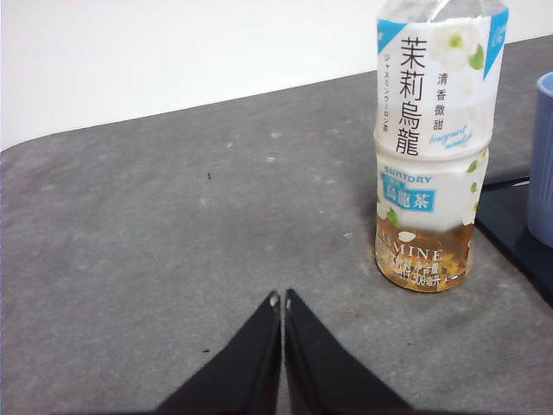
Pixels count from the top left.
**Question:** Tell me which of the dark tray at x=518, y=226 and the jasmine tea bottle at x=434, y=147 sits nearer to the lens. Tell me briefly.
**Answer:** Closer: the jasmine tea bottle

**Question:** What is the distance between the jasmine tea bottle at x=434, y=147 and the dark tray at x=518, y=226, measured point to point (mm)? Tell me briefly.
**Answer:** Around 141 mm, point to point.

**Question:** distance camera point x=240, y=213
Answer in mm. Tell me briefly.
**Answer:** Close to 379 mm.

